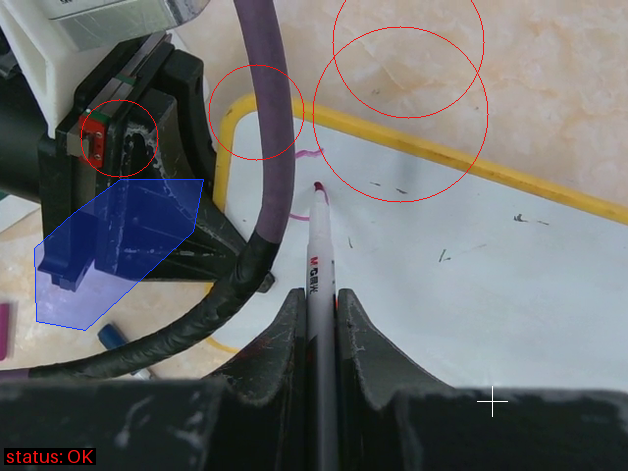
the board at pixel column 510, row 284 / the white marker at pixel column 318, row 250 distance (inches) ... 4.6
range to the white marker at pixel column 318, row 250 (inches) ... 6.1
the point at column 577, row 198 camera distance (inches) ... 6.7
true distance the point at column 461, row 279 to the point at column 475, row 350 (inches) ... 2.9
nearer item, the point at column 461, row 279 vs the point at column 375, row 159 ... point at column 375, row 159
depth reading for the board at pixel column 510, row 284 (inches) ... 8.4
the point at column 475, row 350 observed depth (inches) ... 10.4
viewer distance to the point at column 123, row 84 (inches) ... 6.0
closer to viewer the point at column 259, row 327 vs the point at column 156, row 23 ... point at column 156, row 23
